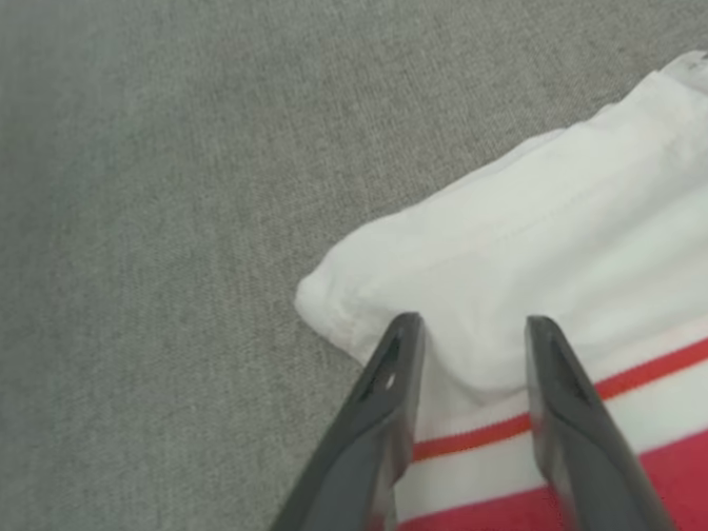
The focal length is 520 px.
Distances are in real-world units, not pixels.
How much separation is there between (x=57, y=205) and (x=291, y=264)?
9.1 cm

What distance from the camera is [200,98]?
7.27 inches

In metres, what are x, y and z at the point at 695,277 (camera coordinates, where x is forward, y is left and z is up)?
(0.098, -0.071, -0.002)

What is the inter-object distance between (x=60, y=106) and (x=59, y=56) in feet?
0.095

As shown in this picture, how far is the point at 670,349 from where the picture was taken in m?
0.091

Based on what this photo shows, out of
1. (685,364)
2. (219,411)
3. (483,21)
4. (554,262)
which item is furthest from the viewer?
(483,21)

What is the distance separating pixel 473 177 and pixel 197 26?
0.420ft

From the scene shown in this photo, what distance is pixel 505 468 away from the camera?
0.091 m

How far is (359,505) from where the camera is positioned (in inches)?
2.51

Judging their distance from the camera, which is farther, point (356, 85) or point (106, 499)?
point (356, 85)

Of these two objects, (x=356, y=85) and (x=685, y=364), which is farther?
(x=356, y=85)

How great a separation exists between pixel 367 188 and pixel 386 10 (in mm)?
72

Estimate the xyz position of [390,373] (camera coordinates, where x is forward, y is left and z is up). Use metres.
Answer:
(0.085, -0.006, -0.018)

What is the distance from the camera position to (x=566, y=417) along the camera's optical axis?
0.226ft

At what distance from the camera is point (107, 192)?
18.0cm

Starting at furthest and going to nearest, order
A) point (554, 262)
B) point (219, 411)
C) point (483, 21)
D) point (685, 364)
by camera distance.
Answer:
point (483, 21) → point (219, 411) → point (554, 262) → point (685, 364)

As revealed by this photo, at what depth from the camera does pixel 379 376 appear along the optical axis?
3.35 inches

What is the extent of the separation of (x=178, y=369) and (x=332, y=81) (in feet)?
0.317

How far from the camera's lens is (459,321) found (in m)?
0.108

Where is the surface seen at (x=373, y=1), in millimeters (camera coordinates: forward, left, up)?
(181, -7, 90)

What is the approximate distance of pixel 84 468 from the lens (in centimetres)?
14.1

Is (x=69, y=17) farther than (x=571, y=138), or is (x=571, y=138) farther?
(x=69, y=17)

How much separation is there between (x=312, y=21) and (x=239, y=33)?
27 mm
